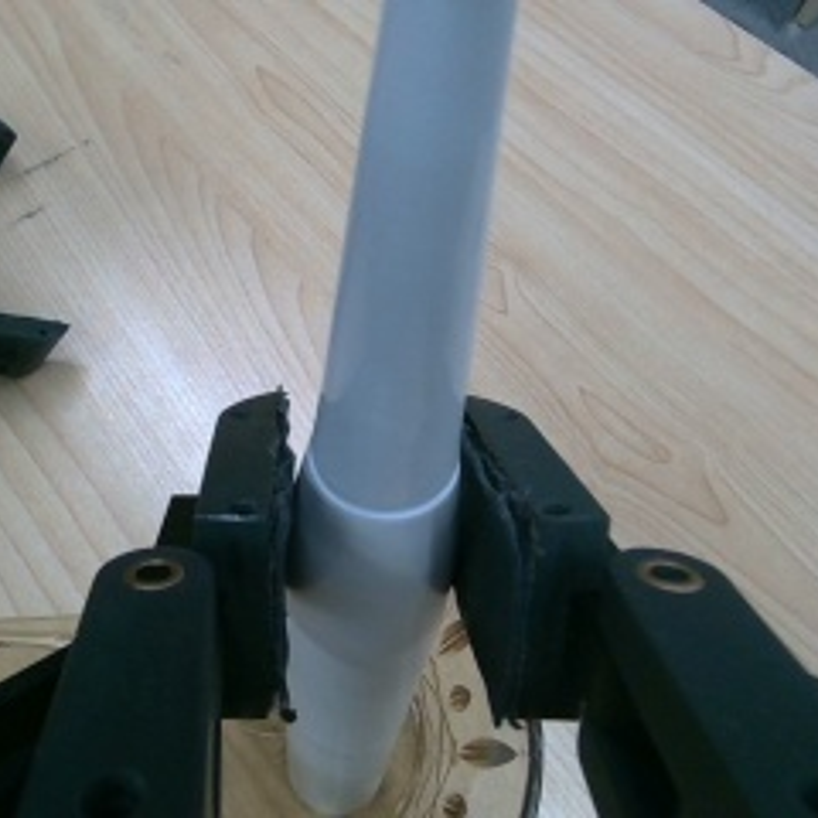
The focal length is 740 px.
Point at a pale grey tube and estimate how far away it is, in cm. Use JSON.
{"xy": [417, 257], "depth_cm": 7.6}
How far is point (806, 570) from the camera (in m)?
0.226
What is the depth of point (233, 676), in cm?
7.9
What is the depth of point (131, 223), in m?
0.288
